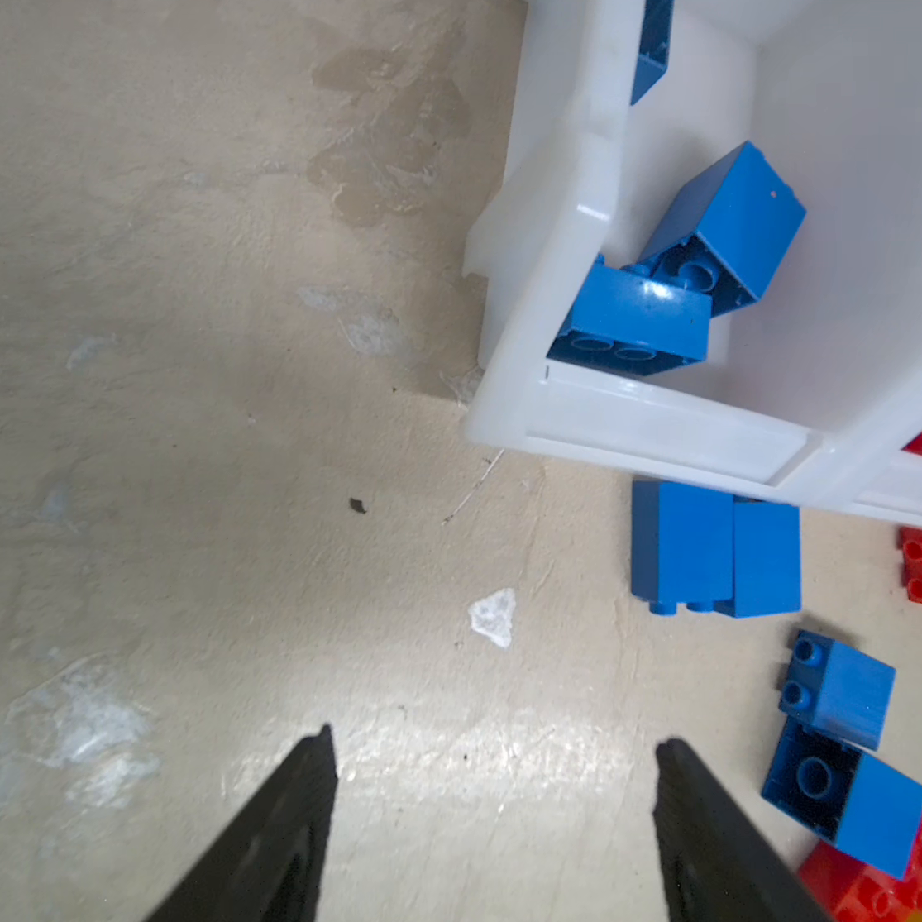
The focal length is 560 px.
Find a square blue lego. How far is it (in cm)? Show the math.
Pixel: (681, 518)
Edges: (632, 547), (732, 547)
Span in the image = 732 − 632 = 100 px
Actual span ≈ 3.5 cm
Distance from the camera = focal length × actual span ÷ span in the image = 560 × 3.5 ÷ 100 = 19.6 cm
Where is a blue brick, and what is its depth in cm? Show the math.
Pixel: (835, 697)
Edges: (789, 673), (888, 706)
Span in the image = √((888 − 789)² + (706 − 673)²) = 104 px
Actual span ≈ 4.2 cm
Distance from the camera = focal length × actual span ÷ span in the image = 560 × 4.2 ÷ 104 = 22.6 cm
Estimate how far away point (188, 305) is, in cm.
15.2
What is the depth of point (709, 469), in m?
0.17
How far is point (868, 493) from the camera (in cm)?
18.8
